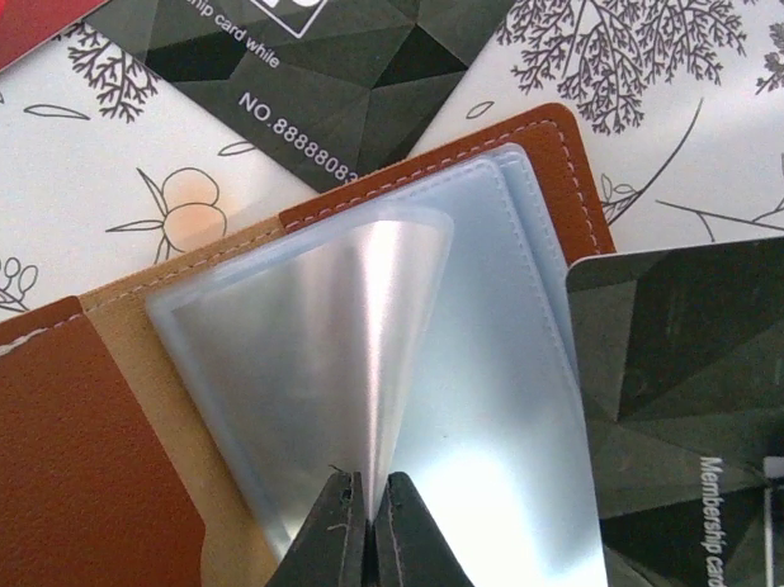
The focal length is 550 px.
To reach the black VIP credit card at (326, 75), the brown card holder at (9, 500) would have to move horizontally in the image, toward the right.
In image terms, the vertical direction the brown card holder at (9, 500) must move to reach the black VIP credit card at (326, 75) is up.
